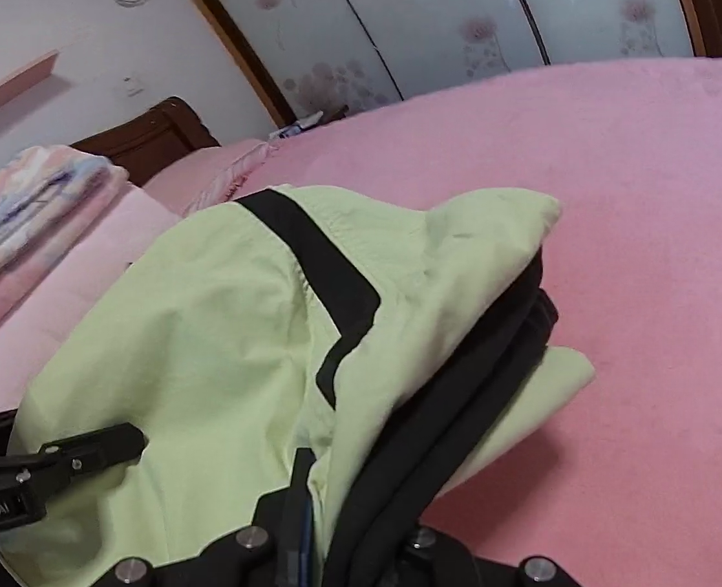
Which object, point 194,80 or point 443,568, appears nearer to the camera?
point 443,568

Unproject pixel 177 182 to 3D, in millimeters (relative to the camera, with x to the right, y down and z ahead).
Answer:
(-543, -354, 1080)

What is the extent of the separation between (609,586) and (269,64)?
2230mm

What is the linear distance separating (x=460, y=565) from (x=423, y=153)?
0.668 m

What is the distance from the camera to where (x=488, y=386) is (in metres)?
0.105

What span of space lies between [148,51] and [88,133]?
0.524 m

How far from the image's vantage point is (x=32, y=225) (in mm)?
481

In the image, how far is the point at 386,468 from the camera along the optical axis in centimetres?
8.8

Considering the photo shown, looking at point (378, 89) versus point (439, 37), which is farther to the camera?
point (378, 89)

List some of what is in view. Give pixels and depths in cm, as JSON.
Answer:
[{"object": "folded flowery blanket", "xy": [20, 202], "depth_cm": 47.7}]

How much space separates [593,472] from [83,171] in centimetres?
80.4

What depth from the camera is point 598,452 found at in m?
0.179

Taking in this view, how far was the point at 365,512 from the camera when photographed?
8.1 centimetres

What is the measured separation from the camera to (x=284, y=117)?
1.971m

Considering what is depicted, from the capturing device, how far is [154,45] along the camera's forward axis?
1.346 m

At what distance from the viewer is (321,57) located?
1.686 m

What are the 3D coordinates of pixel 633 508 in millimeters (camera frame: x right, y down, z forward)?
(144, 101, 145)

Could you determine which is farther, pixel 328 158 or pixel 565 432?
pixel 328 158
